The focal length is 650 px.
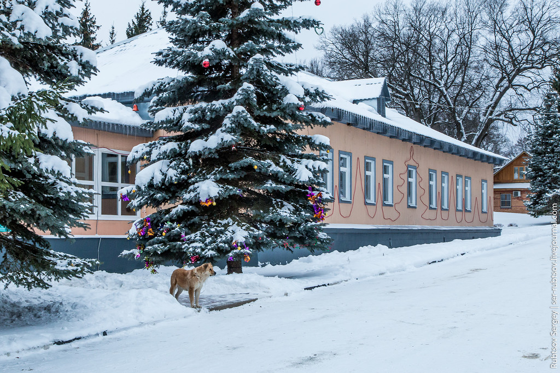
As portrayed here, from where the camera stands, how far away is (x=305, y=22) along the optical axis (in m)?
13.8

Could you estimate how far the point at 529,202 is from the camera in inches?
1858

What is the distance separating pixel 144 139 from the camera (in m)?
17.4

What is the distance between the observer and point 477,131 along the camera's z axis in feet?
164

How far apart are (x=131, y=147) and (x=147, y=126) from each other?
142 inches

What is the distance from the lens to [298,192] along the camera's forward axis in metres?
13.9

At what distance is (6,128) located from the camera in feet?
23.1

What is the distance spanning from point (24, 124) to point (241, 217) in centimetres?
739

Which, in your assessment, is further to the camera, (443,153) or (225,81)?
(443,153)

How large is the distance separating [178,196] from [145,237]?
1112 mm

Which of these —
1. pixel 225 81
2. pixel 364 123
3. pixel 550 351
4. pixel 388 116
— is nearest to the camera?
pixel 550 351

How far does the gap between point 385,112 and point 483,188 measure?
1015 cm

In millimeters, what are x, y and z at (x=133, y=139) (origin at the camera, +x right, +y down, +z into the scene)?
(-3860, -1234, 17219)

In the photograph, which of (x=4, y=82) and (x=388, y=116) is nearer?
(x=4, y=82)

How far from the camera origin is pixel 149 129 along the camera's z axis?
1409 cm

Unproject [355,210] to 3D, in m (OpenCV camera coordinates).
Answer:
(2.60, 0.82, 22.39)

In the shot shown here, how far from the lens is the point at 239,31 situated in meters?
14.2

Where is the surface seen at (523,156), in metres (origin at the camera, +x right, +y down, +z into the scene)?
(25.10, -3.13, 67.38)

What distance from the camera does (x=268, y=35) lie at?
45.6 feet

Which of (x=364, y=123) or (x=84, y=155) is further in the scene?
(x=364, y=123)

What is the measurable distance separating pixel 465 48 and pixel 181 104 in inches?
1476

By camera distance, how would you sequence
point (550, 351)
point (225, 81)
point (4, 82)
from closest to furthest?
point (550, 351) < point (4, 82) < point (225, 81)

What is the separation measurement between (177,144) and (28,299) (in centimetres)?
444
